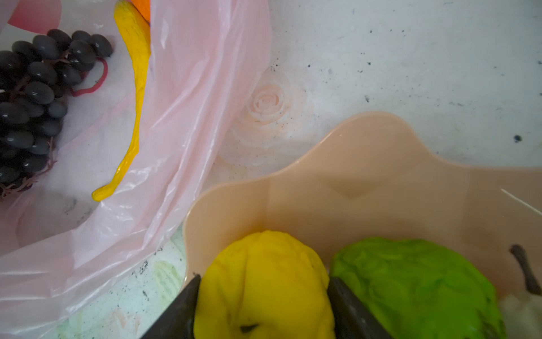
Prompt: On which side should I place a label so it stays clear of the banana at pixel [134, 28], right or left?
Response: right

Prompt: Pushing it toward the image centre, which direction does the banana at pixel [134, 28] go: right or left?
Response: right

